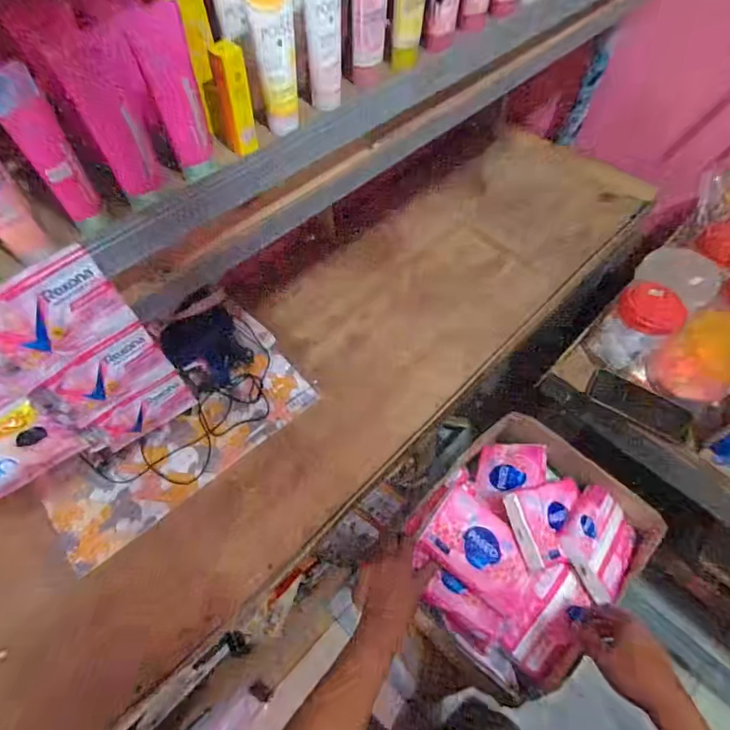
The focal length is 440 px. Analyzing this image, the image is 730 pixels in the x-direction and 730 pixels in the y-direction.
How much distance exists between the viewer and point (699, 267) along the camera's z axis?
777 millimetres

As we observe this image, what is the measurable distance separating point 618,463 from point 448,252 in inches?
20.92

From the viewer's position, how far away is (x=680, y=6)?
95.3cm

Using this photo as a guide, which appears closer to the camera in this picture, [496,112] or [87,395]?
[87,395]

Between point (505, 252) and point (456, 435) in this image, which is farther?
point (505, 252)

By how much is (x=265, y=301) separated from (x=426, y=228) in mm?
479

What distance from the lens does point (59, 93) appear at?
1.195 feet

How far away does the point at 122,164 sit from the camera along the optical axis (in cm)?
42.8

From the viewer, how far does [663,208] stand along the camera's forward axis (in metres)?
1.134

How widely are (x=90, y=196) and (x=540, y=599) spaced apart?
0.763 metres

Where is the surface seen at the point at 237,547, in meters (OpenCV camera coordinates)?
(-0.211, 0.302, 0.703)

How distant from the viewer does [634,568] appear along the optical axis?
69.4 cm

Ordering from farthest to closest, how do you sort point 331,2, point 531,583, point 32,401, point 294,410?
point 294,410 > point 531,583 > point 331,2 > point 32,401

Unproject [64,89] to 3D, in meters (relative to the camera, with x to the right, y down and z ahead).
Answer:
(-0.259, -0.236, 0.366)

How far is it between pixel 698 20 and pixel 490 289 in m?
0.675

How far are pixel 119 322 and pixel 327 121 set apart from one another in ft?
1.292

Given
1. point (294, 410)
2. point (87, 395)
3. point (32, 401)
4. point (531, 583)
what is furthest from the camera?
point (294, 410)

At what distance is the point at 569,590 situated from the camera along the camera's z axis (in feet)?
2.127

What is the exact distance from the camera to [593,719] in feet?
3.791

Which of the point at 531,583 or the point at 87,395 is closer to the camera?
the point at 87,395

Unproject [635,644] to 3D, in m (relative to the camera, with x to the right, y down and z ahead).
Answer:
(0.283, 0.296, 0.474)

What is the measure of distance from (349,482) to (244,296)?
1.404 feet

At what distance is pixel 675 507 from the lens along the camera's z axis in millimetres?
785
